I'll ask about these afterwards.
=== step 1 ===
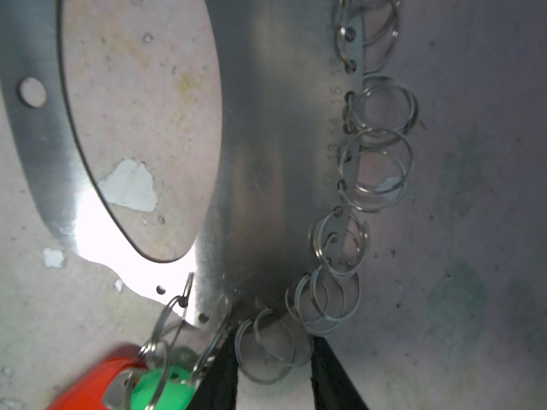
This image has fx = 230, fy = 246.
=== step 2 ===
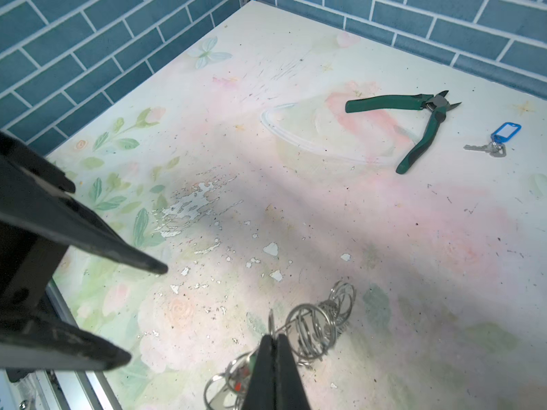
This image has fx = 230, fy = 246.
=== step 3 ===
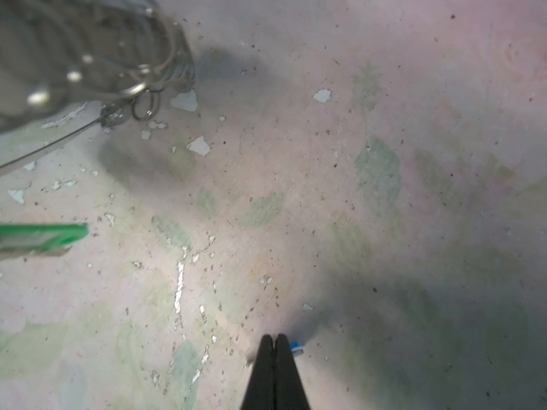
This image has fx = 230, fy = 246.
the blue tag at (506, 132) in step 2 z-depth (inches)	14.3
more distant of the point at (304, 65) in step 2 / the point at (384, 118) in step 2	point at (304, 65) in step 2
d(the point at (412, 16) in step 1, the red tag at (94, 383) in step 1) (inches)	6.9
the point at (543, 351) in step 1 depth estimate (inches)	4.4
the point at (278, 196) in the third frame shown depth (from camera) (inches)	6.3
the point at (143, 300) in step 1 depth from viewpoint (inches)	3.5
